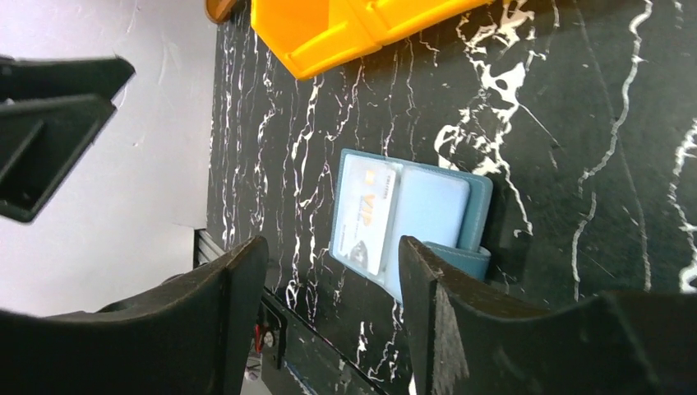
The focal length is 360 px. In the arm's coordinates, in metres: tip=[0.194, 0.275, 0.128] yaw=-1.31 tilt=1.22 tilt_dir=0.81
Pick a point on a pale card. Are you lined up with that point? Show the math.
Pale card: at (366, 214)
Spot straight below the gripper: (478, 236)
Error right in the image ≈ -0.103 m
Error up in the image ≈ 0.014 m
Image right, in the arm's axes = (cos(yaw), sin(yaw)) = (cos(-1.31), sin(-1.31)) = (0.258, -0.966)
Image up, in the arm's axes = (-sin(yaw), cos(yaw)) = (0.966, 0.258)
Move = error right × image right + error up × image up = -0.103 × (0.258, -0.966) + 0.014 × (0.966, 0.258) = (-0.013, 0.103) m
Goal = tip + move = (0.194, 0.275) + (-0.013, 0.103) = (0.181, 0.378) m
Length of the move = √((-0.013)² + 0.103²) = 0.104 m
Lined up (within 0.02 m)? 0.104 ≥ 0.02, so no
